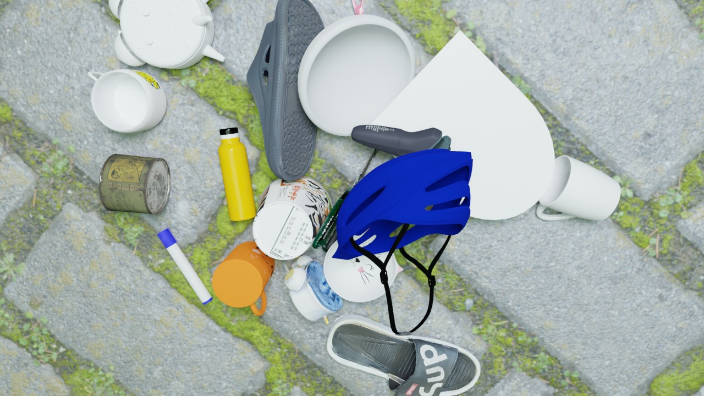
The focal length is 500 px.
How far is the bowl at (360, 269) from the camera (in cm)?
81.3
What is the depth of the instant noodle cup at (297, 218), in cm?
76.8
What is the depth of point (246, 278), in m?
0.767
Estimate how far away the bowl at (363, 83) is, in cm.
72.7
